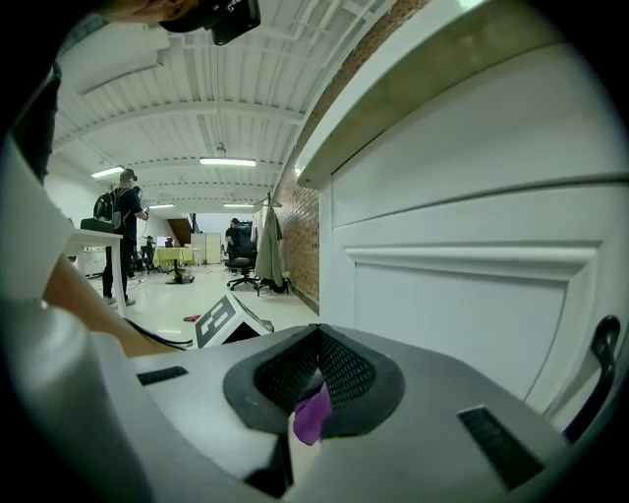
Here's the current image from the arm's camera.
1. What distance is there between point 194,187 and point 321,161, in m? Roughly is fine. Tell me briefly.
A string stretched from point 194,187 to point 321,161 would measure 5.69 m.
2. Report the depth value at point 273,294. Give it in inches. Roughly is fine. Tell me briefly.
In camera coordinates, point 273,294 has a depth of 86 in.
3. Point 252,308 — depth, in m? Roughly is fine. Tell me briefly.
Along the camera's viewing axis, point 252,308 is 1.55 m out.
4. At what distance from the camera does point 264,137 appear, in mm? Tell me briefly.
Point 264,137 lies at roughly 2415 mm from the camera.
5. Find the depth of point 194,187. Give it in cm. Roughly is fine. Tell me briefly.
Point 194,187 appears at a camera distance of 374 cm.
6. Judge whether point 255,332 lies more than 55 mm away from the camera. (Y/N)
Y
